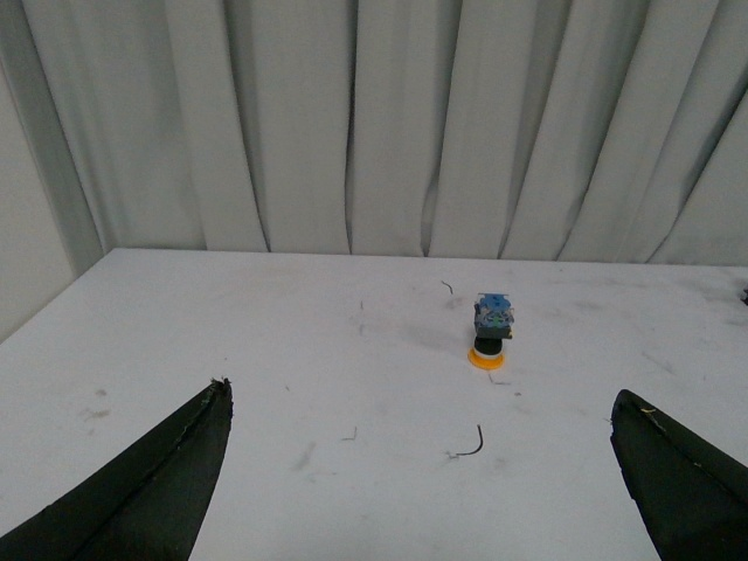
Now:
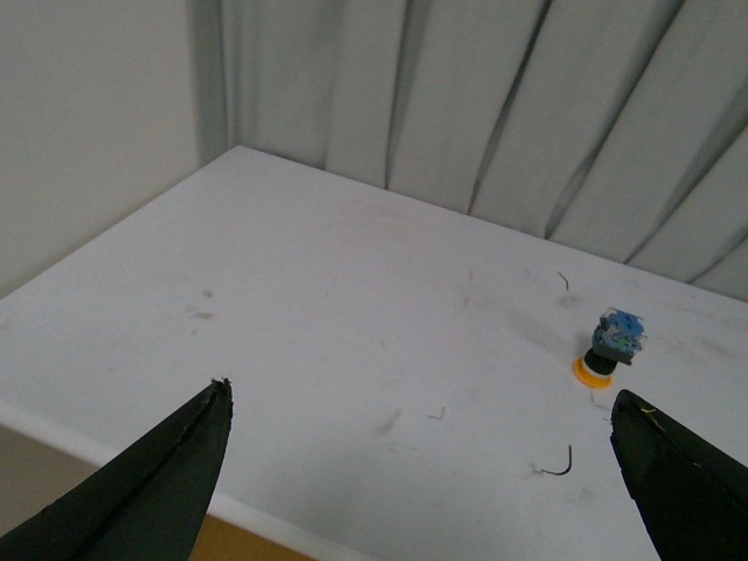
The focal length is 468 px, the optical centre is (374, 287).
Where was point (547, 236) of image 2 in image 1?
[425, 254]
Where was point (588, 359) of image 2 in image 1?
[477, 345]
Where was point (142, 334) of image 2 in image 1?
[33, 451]
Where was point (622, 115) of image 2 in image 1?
[444, 133]
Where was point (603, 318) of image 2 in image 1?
[476, 304]
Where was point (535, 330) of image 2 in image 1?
[429, 335]
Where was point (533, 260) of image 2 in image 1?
[416, 277]
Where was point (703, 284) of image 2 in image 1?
[565, 257]
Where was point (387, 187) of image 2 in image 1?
[269, 250]
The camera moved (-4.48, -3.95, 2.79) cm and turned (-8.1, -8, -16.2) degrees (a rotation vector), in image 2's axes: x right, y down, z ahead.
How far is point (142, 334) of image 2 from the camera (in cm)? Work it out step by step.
Match in image 1: (33, 451)
Lens distortion: small
Without the rotation = (33, 451) rotated by (8.1, 8, 16.2) degrees = (111, 289)
Disparity in y = 289 - 334 = -45 px
Pixels from centre = 289 - 287 = 2 px
Depth = (focal length * move down - pixels from centre * move ahead) / disparity = (468 * (-3.95) - 2 * 2.79) / (-45) = (-1848.6 - 5.58) / (-45) = -1854.18 / (-45) = 41.2 cm
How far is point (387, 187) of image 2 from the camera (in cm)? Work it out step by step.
Match in image 1: (269, 250)
Lens distortion: small
Without the rotation = (269, 250) rotated by (8.1, 8, 16.2) degrees = (357, 165)
Disparity in x = 357 - 387 = -30 px
Pixels from centre = 357 - 374 = -17 px
Depth = (focal length * move right - pixels from centre * move ahead) / disparity = (468 * (-4.48) - (-17) * 2.79) / (-30) = (-2096.64 - (-47.43)) / (-30) = -2049.21 / (-30) = 68.3 cm
